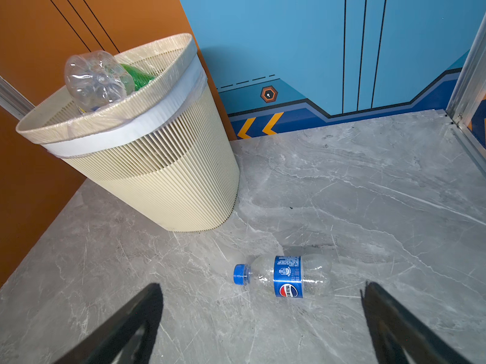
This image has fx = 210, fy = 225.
The cream slatted bin @ (150,146): which way does the blue-labelled bottle @ (283,276) have to move to get there, right or left? Answer in JSON.
=> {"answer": "left"}
In the image, to move the blue-labelled bottle @ (283,276) to the cream slatted bin @ (150,146), is the direction down or up? Answer in JSON.
=> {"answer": "up"}
